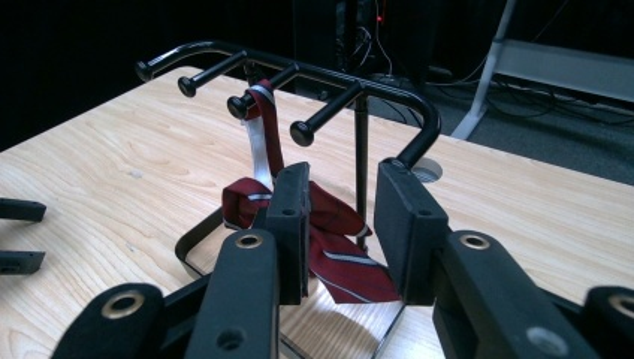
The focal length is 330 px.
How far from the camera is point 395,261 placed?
0.09 m

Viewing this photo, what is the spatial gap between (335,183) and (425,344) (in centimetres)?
19.8

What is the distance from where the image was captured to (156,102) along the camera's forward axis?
0.57 metres

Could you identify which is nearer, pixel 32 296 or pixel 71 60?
pixel 32 296

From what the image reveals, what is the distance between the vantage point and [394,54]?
1.82 m

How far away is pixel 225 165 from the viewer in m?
0.43

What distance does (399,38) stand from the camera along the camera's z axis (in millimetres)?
1752

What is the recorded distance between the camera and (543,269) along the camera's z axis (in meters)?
0.29

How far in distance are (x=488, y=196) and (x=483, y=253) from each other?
336 millimetres

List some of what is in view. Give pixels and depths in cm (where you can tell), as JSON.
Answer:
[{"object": "tie", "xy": [334, 247]}, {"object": "rack", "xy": [359, 83], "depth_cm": 16.9}]

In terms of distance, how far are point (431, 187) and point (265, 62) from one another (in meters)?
0.25

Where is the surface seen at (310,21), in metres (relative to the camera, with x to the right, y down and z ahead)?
(-0.028, -0.720, 1.482)

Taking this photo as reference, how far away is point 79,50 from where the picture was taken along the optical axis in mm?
900

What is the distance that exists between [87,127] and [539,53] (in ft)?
5.05

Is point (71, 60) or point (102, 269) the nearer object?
point (102, 269)

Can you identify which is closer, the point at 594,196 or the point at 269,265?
the point at 269,265

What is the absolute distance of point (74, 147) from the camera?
48.5 cm

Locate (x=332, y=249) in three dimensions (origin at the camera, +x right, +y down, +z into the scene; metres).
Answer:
(0.011, 0.046, 0.214)
